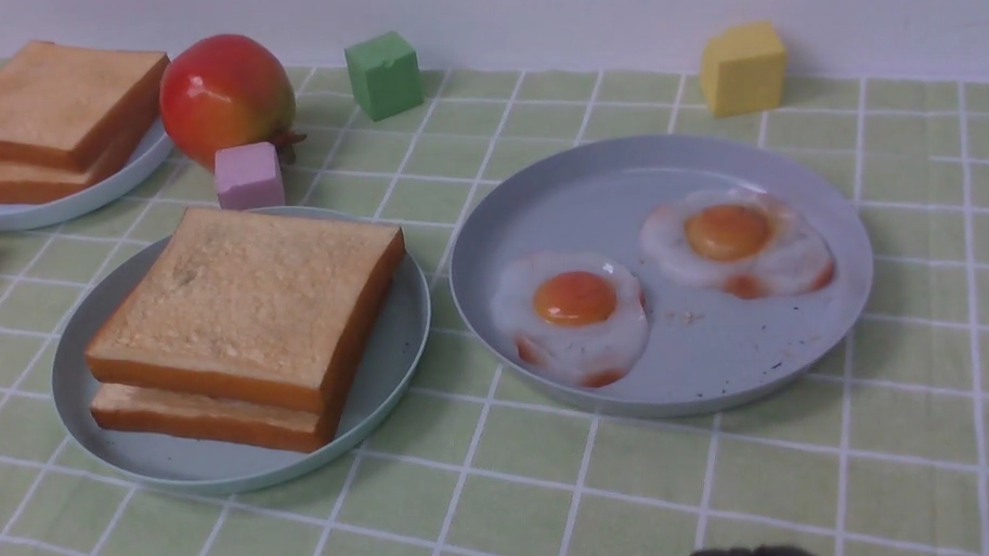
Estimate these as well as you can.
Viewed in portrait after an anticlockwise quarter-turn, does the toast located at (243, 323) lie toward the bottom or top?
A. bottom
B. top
A. bottom
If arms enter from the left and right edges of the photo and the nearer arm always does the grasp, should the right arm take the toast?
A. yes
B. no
B. no
